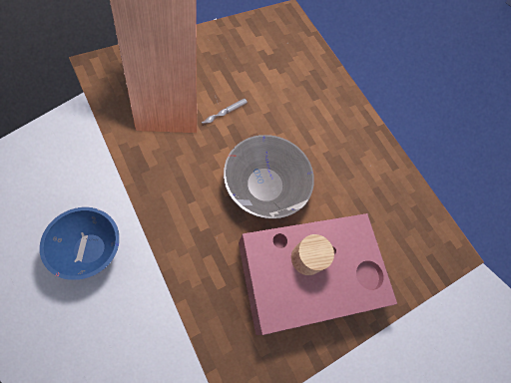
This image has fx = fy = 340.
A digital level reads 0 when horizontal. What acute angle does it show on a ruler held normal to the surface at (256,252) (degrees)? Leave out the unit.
90
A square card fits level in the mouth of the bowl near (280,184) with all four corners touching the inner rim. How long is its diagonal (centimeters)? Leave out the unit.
13
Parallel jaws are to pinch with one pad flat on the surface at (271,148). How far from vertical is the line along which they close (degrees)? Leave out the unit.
45
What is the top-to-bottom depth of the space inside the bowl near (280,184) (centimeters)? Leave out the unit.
4
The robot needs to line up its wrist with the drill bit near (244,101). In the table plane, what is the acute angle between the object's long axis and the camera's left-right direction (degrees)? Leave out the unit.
37
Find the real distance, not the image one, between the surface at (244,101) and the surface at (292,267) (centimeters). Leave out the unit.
29
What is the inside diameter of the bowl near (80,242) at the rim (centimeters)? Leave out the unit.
8
